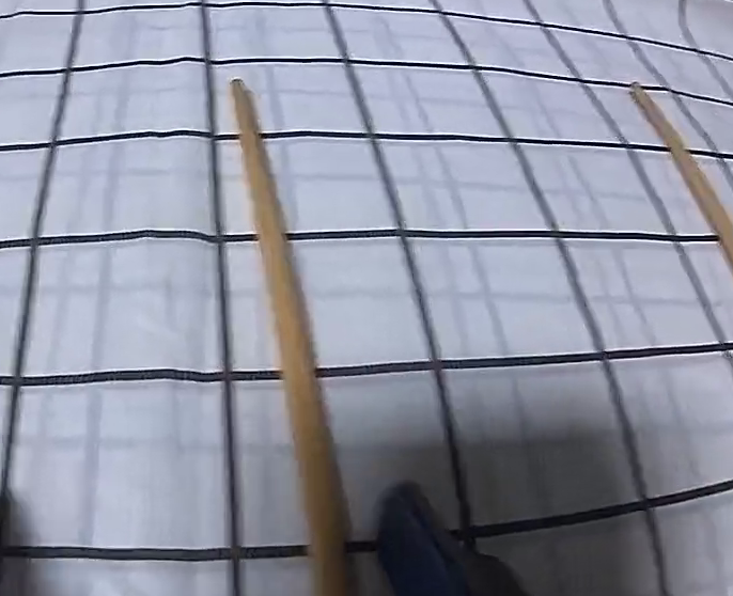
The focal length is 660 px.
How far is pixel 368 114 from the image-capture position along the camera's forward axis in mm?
198

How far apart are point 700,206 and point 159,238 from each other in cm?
17.7

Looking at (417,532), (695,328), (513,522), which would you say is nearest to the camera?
(417,532)

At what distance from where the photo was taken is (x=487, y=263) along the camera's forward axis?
0.171 meters

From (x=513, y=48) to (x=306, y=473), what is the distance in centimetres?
18.9

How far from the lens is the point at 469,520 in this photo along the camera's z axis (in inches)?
5.07

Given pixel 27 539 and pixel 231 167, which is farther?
pixel 231 167

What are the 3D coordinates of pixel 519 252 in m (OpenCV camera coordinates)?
(0.042, -0.012, 0.176)

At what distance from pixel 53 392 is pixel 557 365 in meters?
0.117

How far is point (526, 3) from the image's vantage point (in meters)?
0.265

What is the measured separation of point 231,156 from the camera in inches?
6.96

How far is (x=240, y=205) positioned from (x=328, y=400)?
58 millimetres

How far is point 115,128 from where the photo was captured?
0.176 meters

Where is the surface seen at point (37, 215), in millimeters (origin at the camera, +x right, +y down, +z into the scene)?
(-84, -22, 153)

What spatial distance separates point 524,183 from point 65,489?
0.150 m

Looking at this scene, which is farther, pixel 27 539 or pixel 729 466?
pixel 729 466

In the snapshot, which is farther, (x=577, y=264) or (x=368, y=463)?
(x=577, y=264)

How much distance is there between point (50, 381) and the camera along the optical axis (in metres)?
0.127

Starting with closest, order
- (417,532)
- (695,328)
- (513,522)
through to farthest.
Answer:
(417,532)
(513,522)
(695,328)

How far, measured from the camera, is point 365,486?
0.129 m

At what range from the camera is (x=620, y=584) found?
0.415 ft

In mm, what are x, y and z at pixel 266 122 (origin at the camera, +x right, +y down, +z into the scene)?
(-28, -52, 188)

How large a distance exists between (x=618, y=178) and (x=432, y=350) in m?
0.101
